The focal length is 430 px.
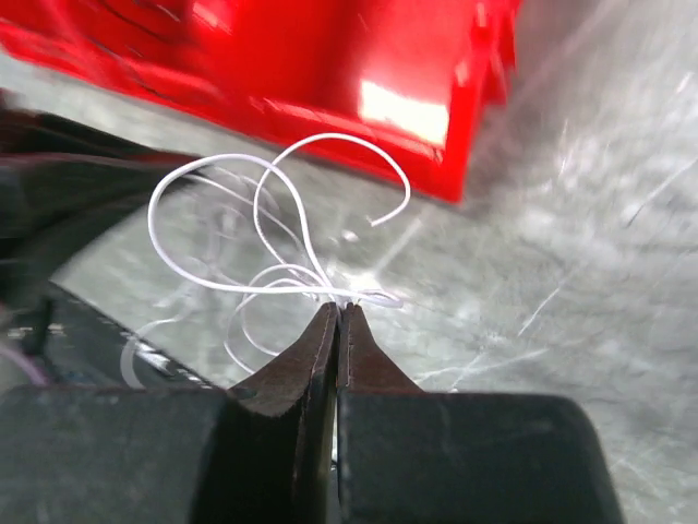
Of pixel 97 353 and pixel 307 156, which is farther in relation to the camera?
pixel 97 353

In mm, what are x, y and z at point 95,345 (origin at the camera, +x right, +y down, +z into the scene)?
(-213, 70, 345)

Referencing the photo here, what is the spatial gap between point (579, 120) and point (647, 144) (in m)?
0.030

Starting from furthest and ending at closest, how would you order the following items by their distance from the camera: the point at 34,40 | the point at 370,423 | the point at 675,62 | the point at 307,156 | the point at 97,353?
the point at 97,353
the point at 34,40
the point at 307,156
the point at 675,62
the point at 370,423

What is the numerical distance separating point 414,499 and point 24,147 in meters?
0.205

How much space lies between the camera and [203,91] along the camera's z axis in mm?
229

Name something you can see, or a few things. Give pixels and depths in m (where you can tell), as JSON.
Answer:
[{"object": "white cable", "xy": [263, 218]}, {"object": "tray", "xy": [360, 76], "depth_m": 0.240}]

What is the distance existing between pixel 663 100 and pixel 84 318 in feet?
1.351

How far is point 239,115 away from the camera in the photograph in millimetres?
224

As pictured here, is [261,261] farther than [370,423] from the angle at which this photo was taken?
Yes

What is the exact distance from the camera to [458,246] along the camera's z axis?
0.739 feet

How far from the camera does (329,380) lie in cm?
8.5

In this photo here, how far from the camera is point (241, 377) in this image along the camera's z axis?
0.289 meters

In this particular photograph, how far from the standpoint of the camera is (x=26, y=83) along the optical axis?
0.363 m

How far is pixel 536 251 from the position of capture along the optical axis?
0.690 feet

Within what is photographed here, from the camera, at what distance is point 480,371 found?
0.225m

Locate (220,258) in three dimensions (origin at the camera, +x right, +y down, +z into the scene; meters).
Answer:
(-0.092, -0.001, 0.289)

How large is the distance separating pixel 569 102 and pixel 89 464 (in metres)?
0.226
